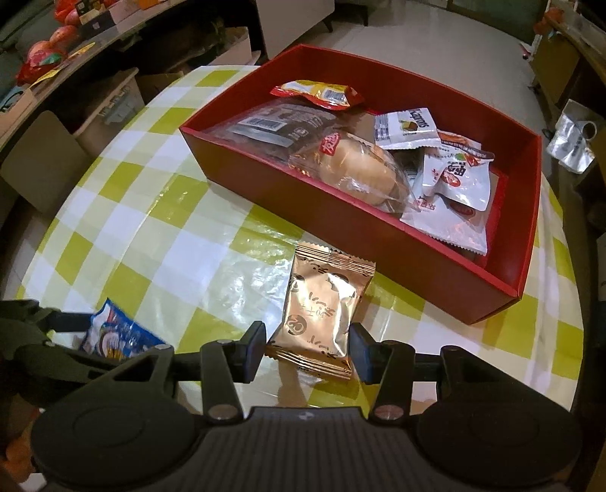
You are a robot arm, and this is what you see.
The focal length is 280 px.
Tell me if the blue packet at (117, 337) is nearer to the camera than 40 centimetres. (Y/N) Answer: Y.
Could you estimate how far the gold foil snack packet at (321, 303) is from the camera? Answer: ~14.7 centimetres.
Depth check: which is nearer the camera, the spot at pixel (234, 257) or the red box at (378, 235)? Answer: The red box at (378, 235).
